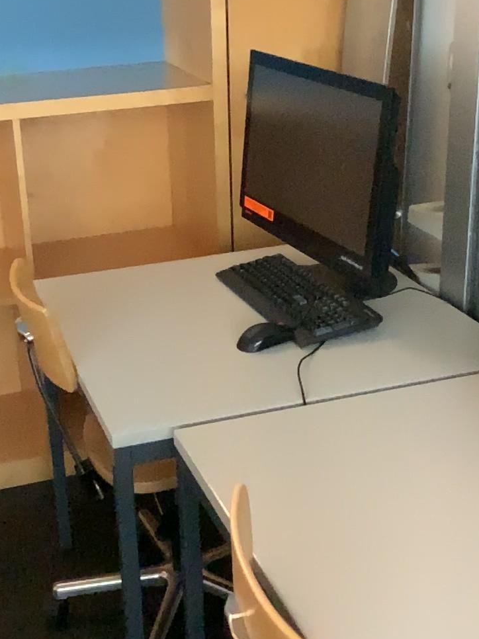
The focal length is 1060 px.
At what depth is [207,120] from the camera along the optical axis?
2.83 metres

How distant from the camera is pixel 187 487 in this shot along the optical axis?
176 centimetres

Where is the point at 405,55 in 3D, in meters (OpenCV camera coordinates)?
(0.42, -0.67, 2.68)

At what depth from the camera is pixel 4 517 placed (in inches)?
111

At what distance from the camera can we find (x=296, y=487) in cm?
156

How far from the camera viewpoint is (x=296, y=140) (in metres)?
2.25

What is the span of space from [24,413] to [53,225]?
585 millimetres

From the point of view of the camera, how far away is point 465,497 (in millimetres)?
1528

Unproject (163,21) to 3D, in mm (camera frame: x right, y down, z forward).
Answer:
(-219, -849, 2990)

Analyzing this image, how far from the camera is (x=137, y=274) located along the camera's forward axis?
2475 mm

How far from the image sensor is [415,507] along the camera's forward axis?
1.51m

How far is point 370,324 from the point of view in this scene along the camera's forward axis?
2.11 m

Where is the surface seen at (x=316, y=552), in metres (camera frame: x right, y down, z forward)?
(0.10, 0.31, 1.41)
